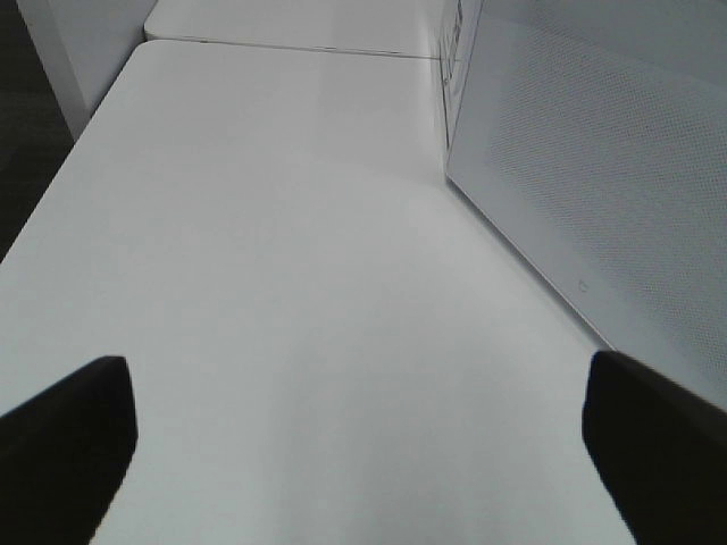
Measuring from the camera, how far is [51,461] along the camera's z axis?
0.090 metres

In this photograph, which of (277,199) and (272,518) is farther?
(277,199)

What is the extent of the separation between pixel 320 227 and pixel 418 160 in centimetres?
13.0

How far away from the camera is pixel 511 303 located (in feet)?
1.386

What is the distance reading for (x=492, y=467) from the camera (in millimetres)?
335

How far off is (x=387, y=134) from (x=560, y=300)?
238 millimetres

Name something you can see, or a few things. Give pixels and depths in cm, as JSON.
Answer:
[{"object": "table", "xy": [284, 228], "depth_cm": 46.3}]

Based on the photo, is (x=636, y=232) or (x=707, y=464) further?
(x=636, y=232)

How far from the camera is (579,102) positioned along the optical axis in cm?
35.0

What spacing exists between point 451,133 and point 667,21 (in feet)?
0.789

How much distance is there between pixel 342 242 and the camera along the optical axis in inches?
17.99

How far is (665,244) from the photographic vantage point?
32.3 cm

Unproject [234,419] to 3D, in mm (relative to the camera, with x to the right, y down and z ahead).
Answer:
(-78, 106, 346)

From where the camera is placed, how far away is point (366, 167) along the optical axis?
52.5 cm

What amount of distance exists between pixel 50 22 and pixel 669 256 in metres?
0.539

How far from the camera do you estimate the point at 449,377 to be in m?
0.375

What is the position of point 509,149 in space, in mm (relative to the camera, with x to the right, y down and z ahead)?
(113, -75, 429)

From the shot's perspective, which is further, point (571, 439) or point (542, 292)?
point (542, 292)
